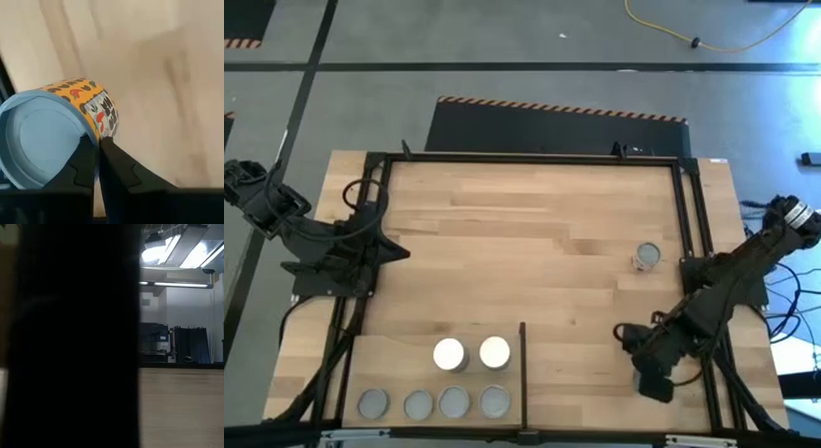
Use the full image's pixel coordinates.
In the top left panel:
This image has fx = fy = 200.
What distance is the orange-and-yellow patterned can near column 68, row 118 from the camera at, in meters? Number only.
0.105
Please give distance of the surface at column 62, row 29 from the orange-and-yellow patterned can near column 68, row 118. Answer in meters. Number only.
0.131
Estimate, in the real 3D scene, the distance from the surface at column 213, row 35 to the surface at column 34, row 100. Answer in meters. Number only.
0.157
